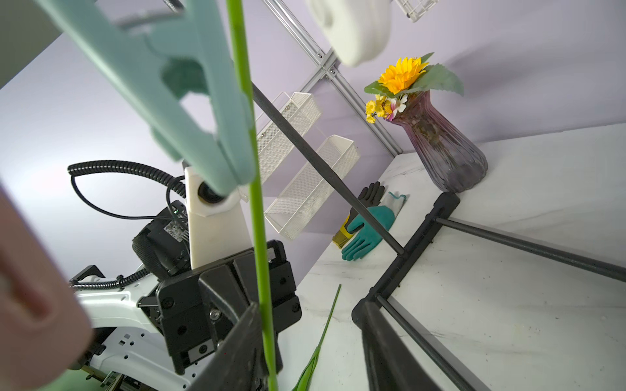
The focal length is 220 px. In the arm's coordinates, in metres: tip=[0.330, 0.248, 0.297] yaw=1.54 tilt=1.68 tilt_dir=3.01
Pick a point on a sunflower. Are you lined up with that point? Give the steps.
Sunflower: at (401, 75)
Going straight down, the gripper lands: below the image
Gap right in the image: about 0.196 m
Gap up in the image: about 0.311 m
Image right, in the arm's axes = (cos(yaw), sin(yaw)) = (cos(1.54), sin(1.54)) = (0.031, 1.000)
Image up, in the arm's axes = (-sin(yaw), cos(yaw)) = (-1.000, 0.031)
Move = gap right * image right + gap up * image up = 0.196 * (0.031, 1.000) + 0.311 * (-1.000, 0.031) = (-0.305, 0.206) m
Goal = tip + move = (0.330, 0.248) + (-0.305, 0.206) = (0.025, 0.454) m
Distance to move = sqrt((-0.305)^2 + 0.206^2) = 0.368 m
Lined up (within 0.02 m)? 0.368 >= 0.02, so no
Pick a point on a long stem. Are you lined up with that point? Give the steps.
Long stem: at (268, 330)
Going straight down, the gripper lands: below the image
Gap right in the image: about -0.026 m
Gap up in the image: about 0.007 m
Image right, in the arm's axes = (cos(yaw), sin(yaw)) = (cos(1.54), sin(1.54)) = (0.031, 1.000)
Image up, in the arm's axes = (-sin(yaw), cos(yaw)) = (-1.000, 0.031)
Move = gap right * image right + gap up * image up = -0.026 * (0.031, 1.000) + 0.007 * (-1.000, 0.031) = (-0.008, -0.026) m
Goal = tip + move = (0.330, 0.248) + (-0.008, -0.026) = (0.322, 0.222) m
Distance to move = sqrt((-0.008)^2 + (-0.026)^2) = 0.027 m
Lined up (within 0.02 m)? 0.027 >= 0.02, so no
